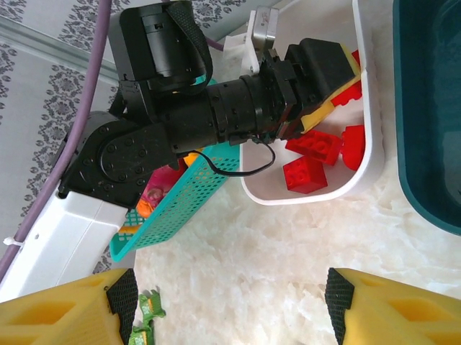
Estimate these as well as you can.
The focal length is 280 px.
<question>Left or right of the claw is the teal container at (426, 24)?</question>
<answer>Confirmed: right.</answer>
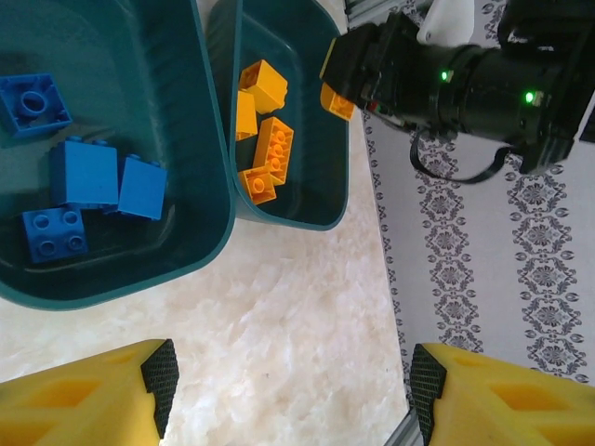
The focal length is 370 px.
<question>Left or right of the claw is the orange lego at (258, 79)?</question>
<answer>Confirmed: left.</answer>
